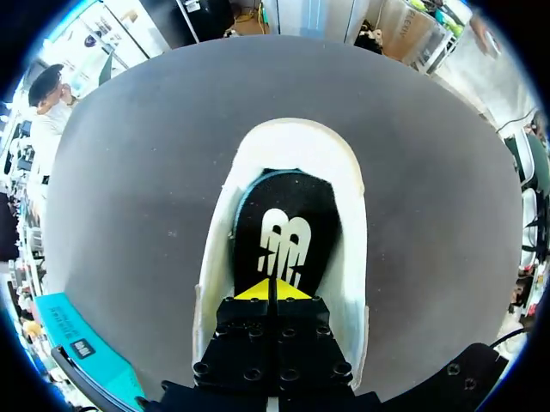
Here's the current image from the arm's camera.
Q1. Is the spot at (363, 141) nearer to the point the photo was taken from than the black insole seen at (289, 215)?
A1. no

Q2. Camera-wise, the spot at (382, 302) or the spot at (129, 159), which is closer?
A2. the spot at (382, 302)

Q3. please estimate depth for the spot at (328, 244)
(in m)
A3. roughly 0.101 m

Q4. How far is the spot at (304, 337) from where the picture was taken (m)?
A4. roughly 0.061 m

Q5. I want to know how far the black insole seen at (289, 215) is from the spot at (304, 337). (in m)
A5. roughly 0.061 m

Q6. Depth reading at the spot at (320, 75) (m)?
A6. roughly 0.187 m

